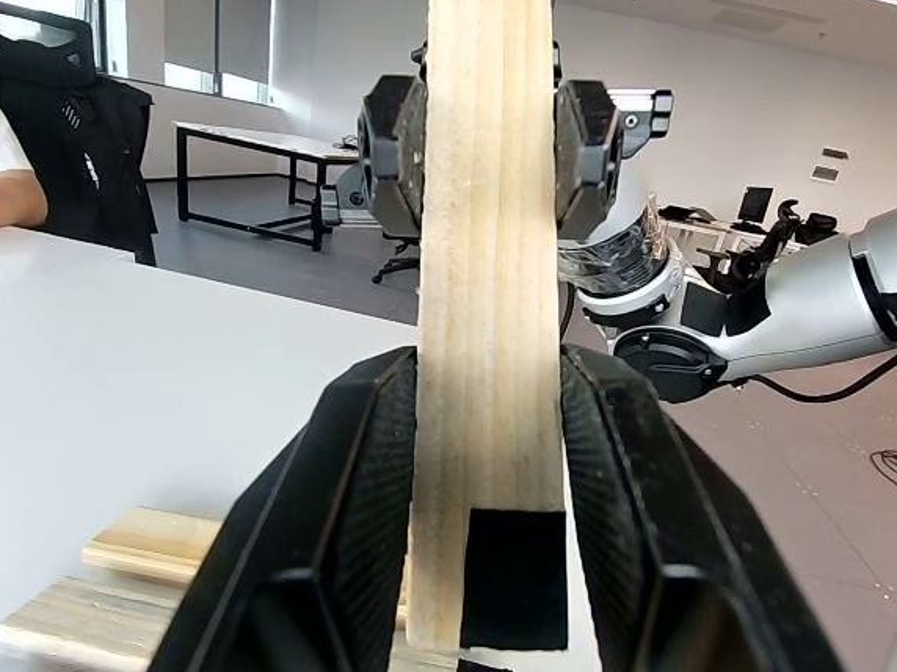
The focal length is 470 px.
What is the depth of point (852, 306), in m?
0.269
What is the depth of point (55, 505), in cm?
30.0
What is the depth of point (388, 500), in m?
0.071
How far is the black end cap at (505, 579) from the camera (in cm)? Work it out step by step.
Actual size ≈ 1.8 cm
Edge pixels: (464, 579), (565, 579)
Size in the image = 565 − 464 = 101 px
Depth = focal length × actual size / size in the image = 470 × 1.8 / 101 = 8.4 cm
